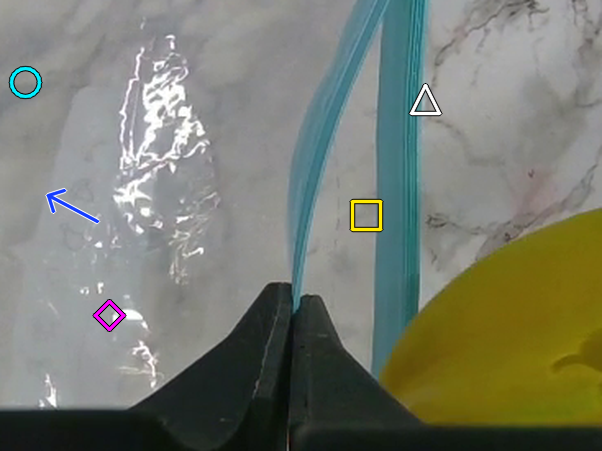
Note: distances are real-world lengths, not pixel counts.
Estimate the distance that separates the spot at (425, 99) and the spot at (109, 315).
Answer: 0.203 meters.
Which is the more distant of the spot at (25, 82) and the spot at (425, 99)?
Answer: The spot at (425, 99).
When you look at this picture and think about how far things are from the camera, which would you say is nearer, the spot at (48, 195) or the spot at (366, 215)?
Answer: The spot at (48, 195).
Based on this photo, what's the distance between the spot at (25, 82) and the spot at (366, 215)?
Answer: 0.182 meters.
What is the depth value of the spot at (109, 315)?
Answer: 0.319 meters.
